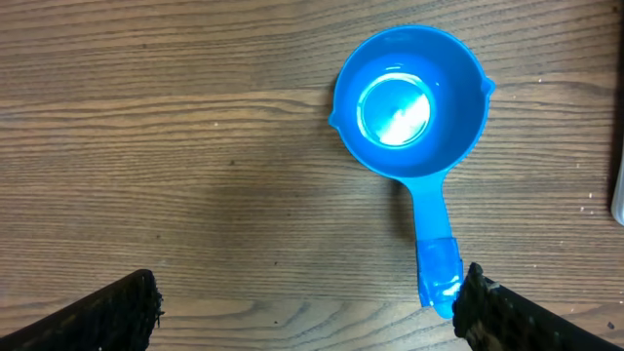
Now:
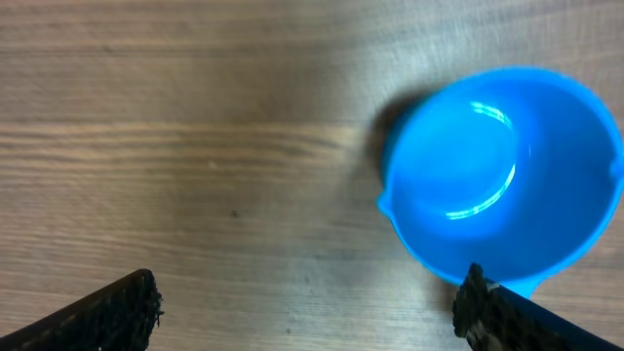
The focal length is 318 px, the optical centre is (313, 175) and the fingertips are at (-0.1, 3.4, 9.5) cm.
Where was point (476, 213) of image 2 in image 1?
[412, 144]
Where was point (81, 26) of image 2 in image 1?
[128, 32]
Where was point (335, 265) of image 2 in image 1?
[311, 201]
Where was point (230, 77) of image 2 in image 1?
[230, 60]
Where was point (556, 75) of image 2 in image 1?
[428, 27]
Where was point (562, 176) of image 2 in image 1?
[458, 105]
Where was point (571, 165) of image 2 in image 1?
[461, 94]
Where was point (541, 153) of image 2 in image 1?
[444, 94]
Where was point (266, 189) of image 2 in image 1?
[256, 141]
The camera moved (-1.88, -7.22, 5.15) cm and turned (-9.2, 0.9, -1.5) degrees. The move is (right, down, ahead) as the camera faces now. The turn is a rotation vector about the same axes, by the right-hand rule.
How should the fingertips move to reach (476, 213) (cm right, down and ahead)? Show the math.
In image 1: (412, 144)
Lens distortion: small
Corrected for the turn = (412, 144) rotated by (9.2, -0.9, 1.5) degrees = (411, 94)
Shift in y = 94 - 213 = -119 px
Pixels from centre = 94 - 175 = -81 px
Depth = (focal length * move down - pixels from centre * move ahead) / shift = (318 * (-7.22) - (-81) * 5.15) / (-119) = (-2295.96 - (-417.15)) / (-119) = -1878.81 / (-119) = 15.8 cm
Right of the camera = (x - centre x) * depth / focal length = (476 - 313) * 15.8 / 318 = 8.1 cm
Down from the camera = (y - centre y) * depth / focal length = (213 - 175) * 15.8 / 318 = 1.9 cm
From the fingertips = (right, down, depth) - fingertips = (8.1, 1.9, 15.8) - (-0.1, 3.4, 9.5) = (8.2, -1.5, 6.3) cm
Between the fingers? no
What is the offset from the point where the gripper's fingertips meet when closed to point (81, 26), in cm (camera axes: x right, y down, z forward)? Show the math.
In image 1: (128, 32)
Lens distortion: small
Corrected for the turn = (128, 32) rotated by (9.2, -0.9, 1.5) degrees = (108, -42)
Shift in y = -42 - 26 = -68 px
Pixels from centre = -42 - 175 = -217 px
Depth = (focal length * move down - pixels from centre * move ahead) / shift = (318 * (-7.22) - (-217) * 5.15) / (-68) = (-2295.96 - (-1117.55)) / (-68) = -1178.41 / (-68) = 17.3 cm
Right of the camera ≈ -12.8 cm
Down from the camera ≈ -8.3 cm
From the fingertips = (right, down, depth) - fingertips = (-12.8, -8.3, 17.3) - (-0.1, 3.4, 9.5) = (-12.7, -11.7, 7.8) cm
Between the fingers? no
